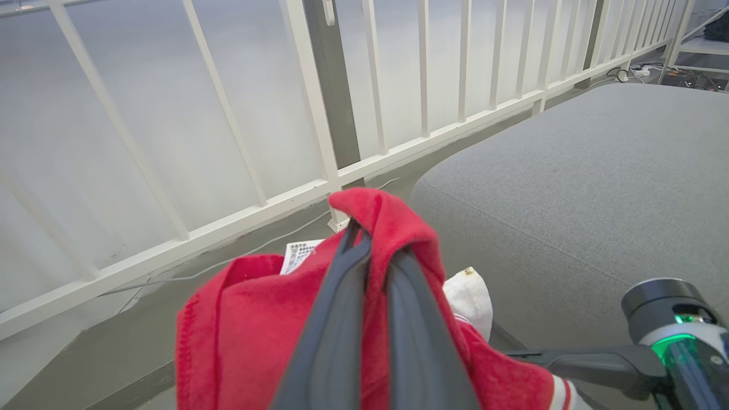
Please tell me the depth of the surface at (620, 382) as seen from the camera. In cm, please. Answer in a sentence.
The distance between the lens and the surface at (620, 382) is 13.0 cm.
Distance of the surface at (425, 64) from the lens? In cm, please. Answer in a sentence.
Seen from the camera, the surface at (425, 64) lies at a depth of 86.5 cm.
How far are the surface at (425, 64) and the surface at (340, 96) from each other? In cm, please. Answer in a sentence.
The real-world distance between the surface at (425, 64) and the surface at (340, 96) is approximately 29.5 cm.
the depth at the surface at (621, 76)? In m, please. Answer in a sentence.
The camera is separated from the surface at (621, 76) by 1.652 m.
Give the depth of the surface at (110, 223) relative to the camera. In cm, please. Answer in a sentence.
The range from the camera to the surface at (110, 223) is 76.1 cm.
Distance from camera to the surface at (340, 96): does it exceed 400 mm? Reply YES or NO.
YES
